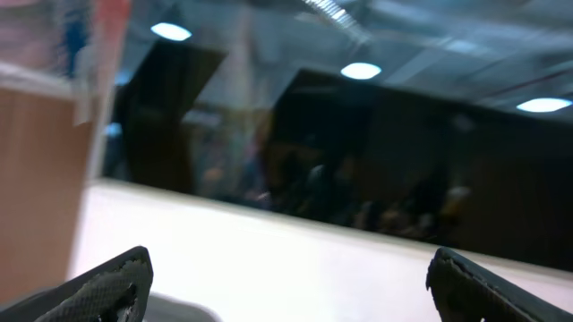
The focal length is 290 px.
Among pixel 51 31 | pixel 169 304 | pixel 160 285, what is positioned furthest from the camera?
pixel 160 285

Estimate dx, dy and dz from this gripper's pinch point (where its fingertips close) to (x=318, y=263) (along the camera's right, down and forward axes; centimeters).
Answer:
(8.1, 24.0, 68.4)

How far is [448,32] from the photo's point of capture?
82.1cm

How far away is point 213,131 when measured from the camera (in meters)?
0.81

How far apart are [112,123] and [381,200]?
2.582ft

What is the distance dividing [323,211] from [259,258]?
0.22 m

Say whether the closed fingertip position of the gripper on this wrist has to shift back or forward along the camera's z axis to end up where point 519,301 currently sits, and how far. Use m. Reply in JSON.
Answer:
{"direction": "back", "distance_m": 0.034}

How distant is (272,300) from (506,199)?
74.6 centimetres

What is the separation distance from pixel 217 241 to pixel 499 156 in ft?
2.80

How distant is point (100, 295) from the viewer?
7.0 cm

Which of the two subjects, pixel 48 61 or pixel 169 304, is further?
pixel 48 61

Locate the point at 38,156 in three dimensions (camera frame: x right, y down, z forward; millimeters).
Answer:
(-526, -10, 606)

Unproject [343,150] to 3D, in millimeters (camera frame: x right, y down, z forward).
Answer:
(158, -32, 837)

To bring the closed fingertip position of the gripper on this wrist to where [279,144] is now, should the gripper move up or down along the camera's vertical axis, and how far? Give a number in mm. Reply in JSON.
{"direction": "up", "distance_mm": 82}

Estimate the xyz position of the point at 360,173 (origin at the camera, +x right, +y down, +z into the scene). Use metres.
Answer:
(0.208, 0.033, 0.839)

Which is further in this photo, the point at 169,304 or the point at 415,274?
the point at 415,274

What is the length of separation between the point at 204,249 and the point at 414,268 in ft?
1.87

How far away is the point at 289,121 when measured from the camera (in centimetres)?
82.8

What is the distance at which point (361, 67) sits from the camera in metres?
0.84

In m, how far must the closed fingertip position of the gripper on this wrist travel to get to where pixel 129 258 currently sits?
0.05

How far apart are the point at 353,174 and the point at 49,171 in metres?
0.74

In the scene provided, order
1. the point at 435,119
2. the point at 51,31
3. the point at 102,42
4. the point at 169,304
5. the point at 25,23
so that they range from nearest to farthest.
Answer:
the point at 169,304 → the point at 25,23 → the point at 51,31 → the point at 102,42 → the point at 435,119

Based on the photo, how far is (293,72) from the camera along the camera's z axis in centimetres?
82.6

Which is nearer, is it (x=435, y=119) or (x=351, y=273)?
(x=351, y=273)

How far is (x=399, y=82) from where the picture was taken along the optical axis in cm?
84.1

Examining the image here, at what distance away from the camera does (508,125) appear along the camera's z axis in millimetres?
855

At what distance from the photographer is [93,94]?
71.4 cm
